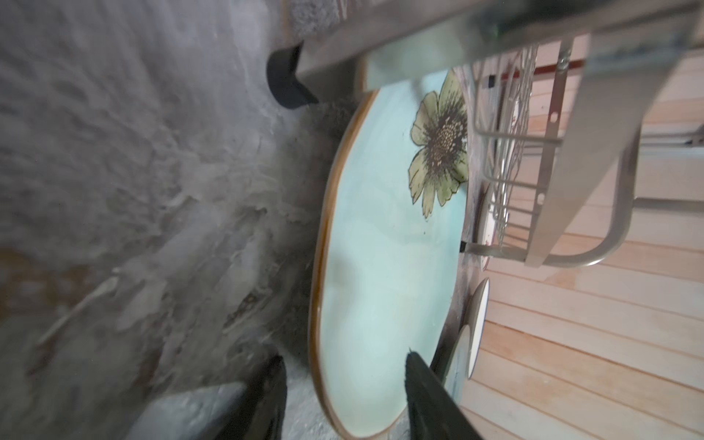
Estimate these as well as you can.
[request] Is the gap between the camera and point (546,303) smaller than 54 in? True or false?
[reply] true
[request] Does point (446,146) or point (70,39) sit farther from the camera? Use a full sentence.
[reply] Of point (446,146) and point (70,39), the one farther from the camera is point (446,146).
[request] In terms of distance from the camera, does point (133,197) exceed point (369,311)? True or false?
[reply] false
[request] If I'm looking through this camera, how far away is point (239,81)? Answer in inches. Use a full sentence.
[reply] Point (239,81) has a depth from the camera of 2.7 in.
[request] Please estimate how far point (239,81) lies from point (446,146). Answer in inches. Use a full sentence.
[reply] Measured point to point, point (239,81) and point (446,146) are 6.2 in apart.
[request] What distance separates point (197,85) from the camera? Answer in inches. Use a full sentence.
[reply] From where the picture was taken, point (197,85) is about 2.4 in away.
